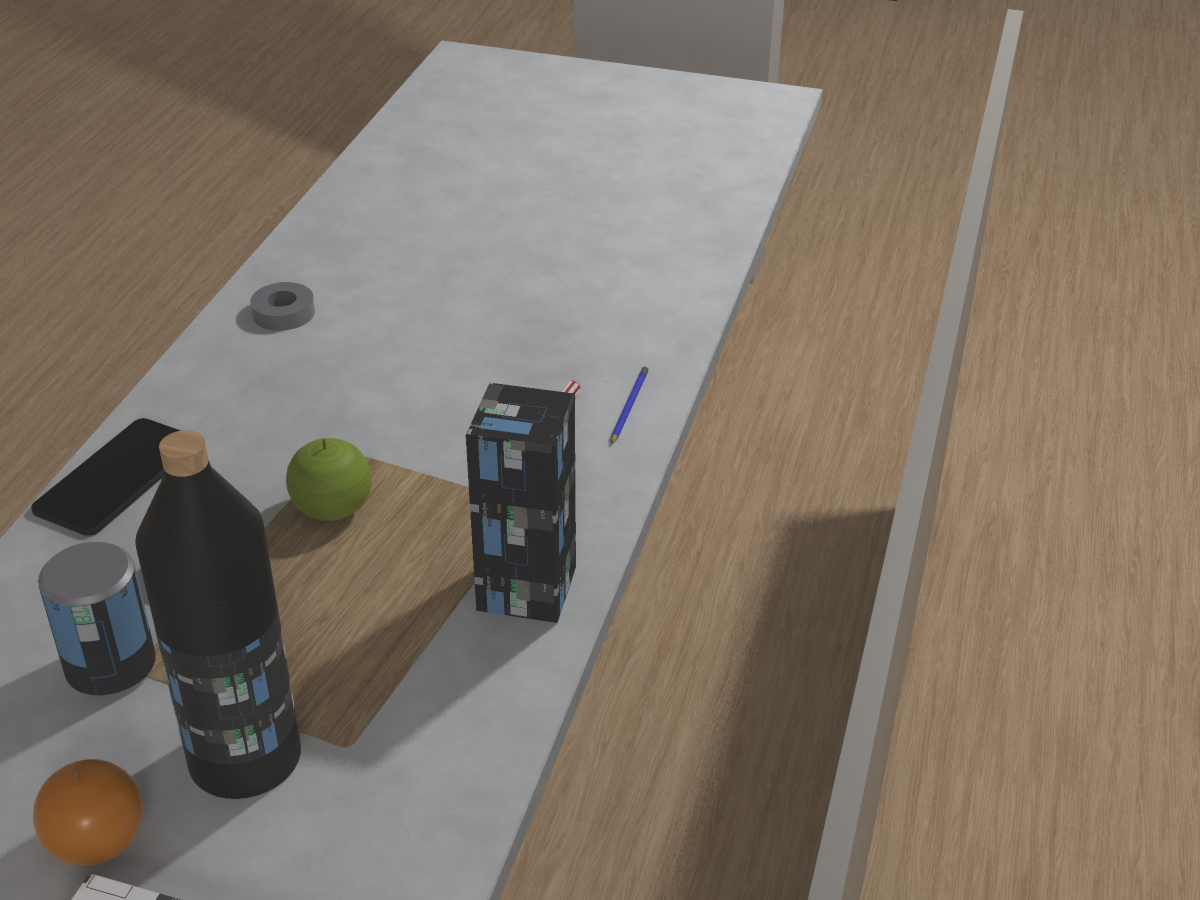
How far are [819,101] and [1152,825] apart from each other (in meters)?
1.062

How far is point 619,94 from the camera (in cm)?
218.2

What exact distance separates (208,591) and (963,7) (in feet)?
11.668

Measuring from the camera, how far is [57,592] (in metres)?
1.242

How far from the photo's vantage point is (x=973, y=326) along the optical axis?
300.5 cm

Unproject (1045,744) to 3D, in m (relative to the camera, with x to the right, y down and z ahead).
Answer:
(0.613, 0.405, 2.195)

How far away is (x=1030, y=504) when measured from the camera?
2.597 metres

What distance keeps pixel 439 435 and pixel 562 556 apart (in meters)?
0.281

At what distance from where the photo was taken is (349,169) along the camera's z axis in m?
2.012

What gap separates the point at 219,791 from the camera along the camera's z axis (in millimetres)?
1219

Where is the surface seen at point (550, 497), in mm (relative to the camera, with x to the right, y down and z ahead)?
(-40, 38, 1288)

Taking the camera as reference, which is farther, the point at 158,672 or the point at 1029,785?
the point at 1029,785

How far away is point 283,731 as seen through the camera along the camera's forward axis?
121.1cm

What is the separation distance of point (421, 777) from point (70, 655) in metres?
0.301

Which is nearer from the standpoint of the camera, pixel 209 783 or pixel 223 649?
pixel 223 649

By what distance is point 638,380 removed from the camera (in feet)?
5.394

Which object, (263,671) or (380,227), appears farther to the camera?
(380,227)

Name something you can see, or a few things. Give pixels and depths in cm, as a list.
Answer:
- pen (629, 404): 161.2 cm
